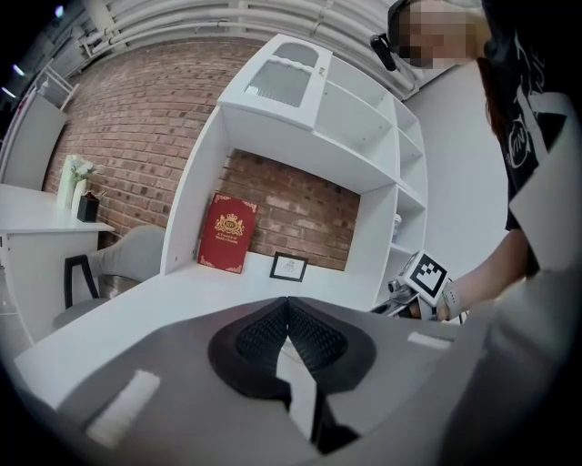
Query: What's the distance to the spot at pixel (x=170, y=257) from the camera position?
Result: It's roughly 12 in from the lens.
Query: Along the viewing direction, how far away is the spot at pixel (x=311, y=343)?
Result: Roughly 3 in.
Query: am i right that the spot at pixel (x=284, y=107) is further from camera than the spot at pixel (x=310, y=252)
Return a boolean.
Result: false
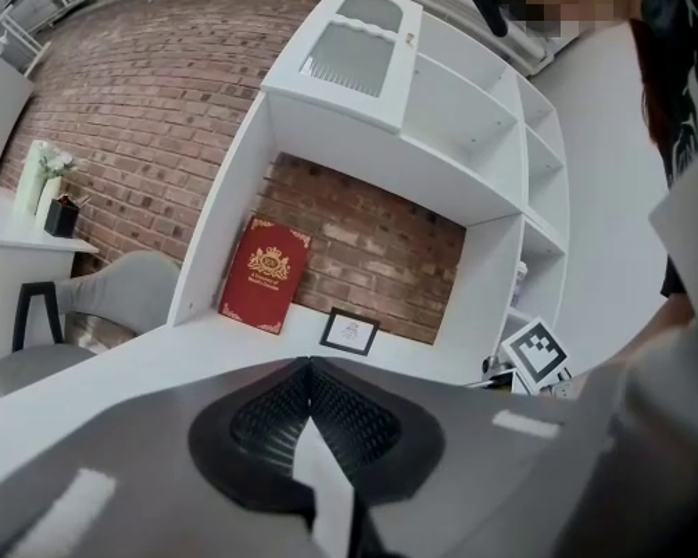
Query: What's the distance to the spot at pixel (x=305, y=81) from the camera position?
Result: It's roughly 12 in from the lens.
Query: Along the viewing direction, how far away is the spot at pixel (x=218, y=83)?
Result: Roughly 20 in.
